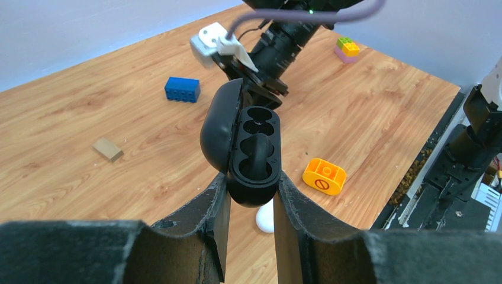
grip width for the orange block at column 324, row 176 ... 64 mm
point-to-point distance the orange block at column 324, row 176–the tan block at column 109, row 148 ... 363 mm
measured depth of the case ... 109 mm
